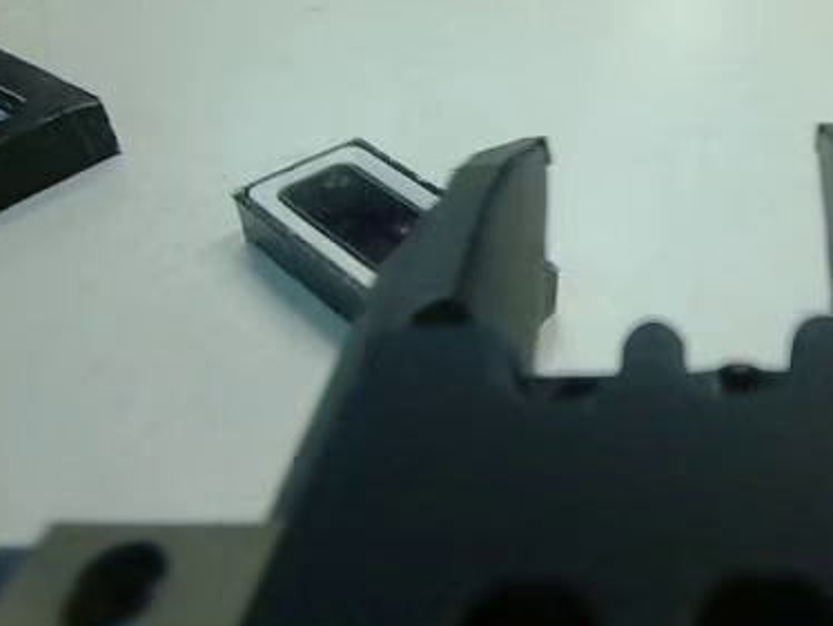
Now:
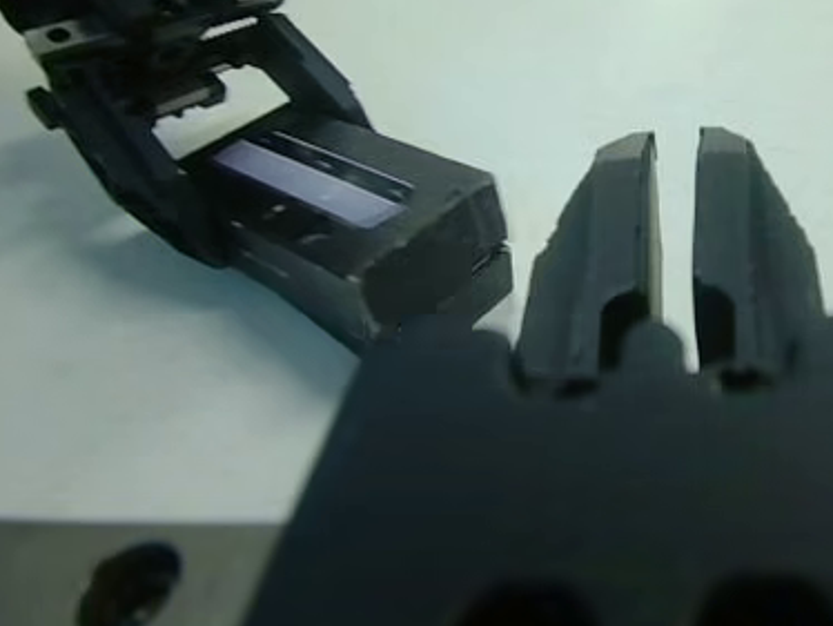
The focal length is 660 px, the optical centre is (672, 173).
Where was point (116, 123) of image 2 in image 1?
moved
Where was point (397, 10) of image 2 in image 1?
[418, 32]
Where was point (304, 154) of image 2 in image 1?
moved
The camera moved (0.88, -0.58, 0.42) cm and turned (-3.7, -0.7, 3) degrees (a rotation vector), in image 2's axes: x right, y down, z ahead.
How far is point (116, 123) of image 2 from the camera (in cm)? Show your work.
Match in image 1: it moved, so can't triangulate
Estimated depth ≈ 20.4 cm
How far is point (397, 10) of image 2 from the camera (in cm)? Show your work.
Match in image 1: (418, 32)
Lens distortion: small
With the camera's turn undone = (418, 32) rotated by (3.7, 0.7, -3) degrees = (415, 1)
Disparity in x = 415 − 397 = 18 px
Pixels from centre = 415 − 672 = -257 px
Depth = (focal length × move right − pixels from centre × move ahead) ÷ disparity = (660 × 0.88 − (-257) × 0.42) ÷ 18 = (580.8 − (-107.94)) ÷ 18 = 688.74 ÷ 18 = 38.3 cm
